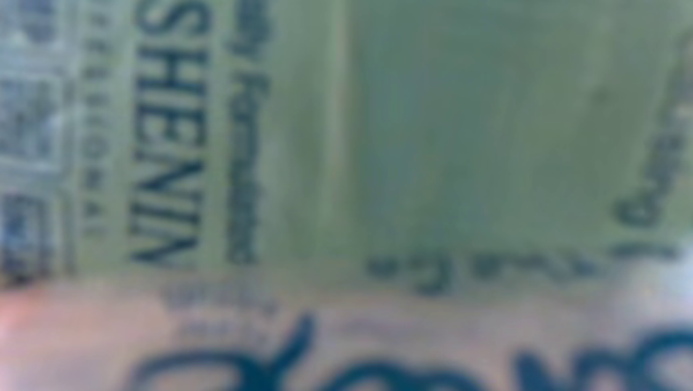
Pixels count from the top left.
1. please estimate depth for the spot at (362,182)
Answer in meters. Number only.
0.093
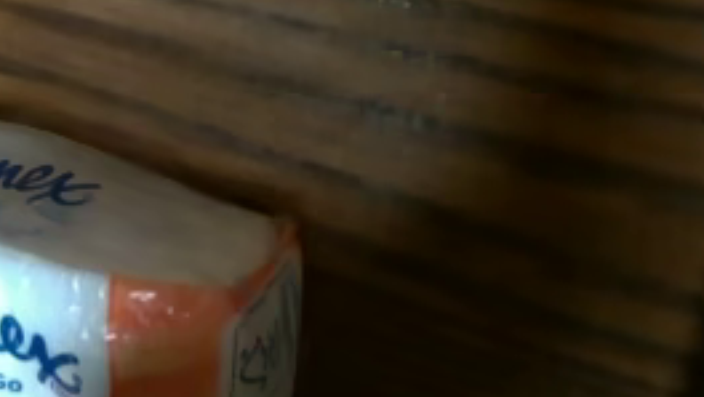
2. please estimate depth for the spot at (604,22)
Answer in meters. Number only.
0.081
